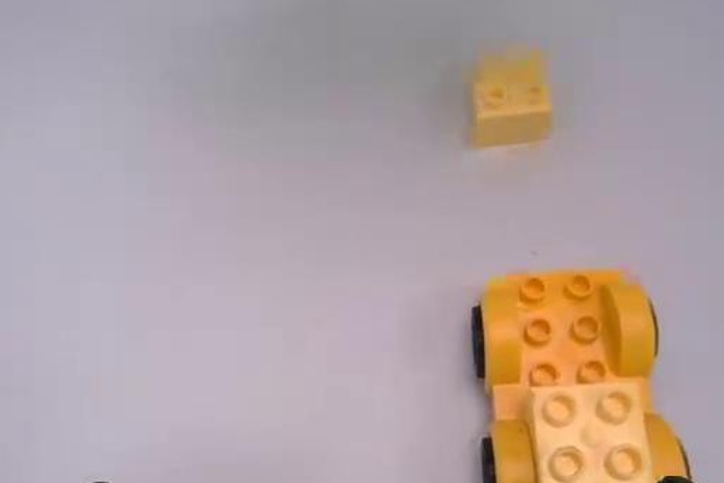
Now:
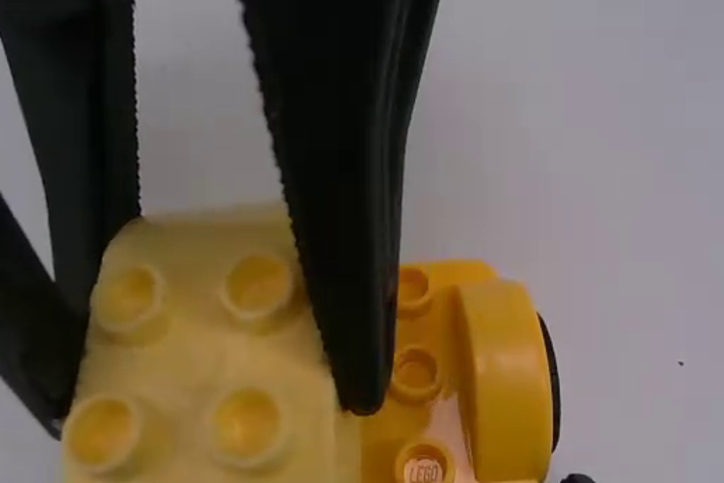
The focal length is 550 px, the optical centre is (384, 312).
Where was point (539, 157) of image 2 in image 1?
[640, 204]
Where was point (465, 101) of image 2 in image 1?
[590, 164]
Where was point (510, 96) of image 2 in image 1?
[620, 160]
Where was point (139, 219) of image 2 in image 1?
moved
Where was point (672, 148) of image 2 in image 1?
out of view
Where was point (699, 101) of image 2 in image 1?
out of view
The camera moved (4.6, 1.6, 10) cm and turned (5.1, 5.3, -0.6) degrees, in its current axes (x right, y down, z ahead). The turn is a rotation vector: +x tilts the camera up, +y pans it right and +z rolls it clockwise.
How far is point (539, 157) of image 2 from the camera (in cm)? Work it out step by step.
Match in image 1: (640, 204)
Lens distortion: small
With the camera's turn undone = (640, 204) rotated by (-5.1, -5.3, 0.6) degrees = (578, 259)
Shift in y = 259 − 157 = 102 px
Pixels from centre = 259 − 312 = -53 px
Depth = (focal length × move down − pixels from centre × move ahead) / shift = (550 × 1.6 − (-53) × 10) / 102 = (880 − (-530)) / 102 = 1410 / 102 = 13.8 cm
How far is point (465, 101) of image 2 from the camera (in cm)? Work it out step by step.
Match in image 1: (590, 164)
Lens distortion: small
With the camera's turn undone = (590, 164) rotated by (-5.1, -5.3, 0.6) degrees = (532, 221)
Shift in y = 221 − 101 = 120 px
Pixels from centre = 221 − 312 = -91 px
Depth = (focal length × move down − pixels from centre × move ahead) / shift = (550 × 1.6 − (-91) × 10) / 120 = (880 − (-910)) / 120 = 1790 / 120 = 14.9 cm
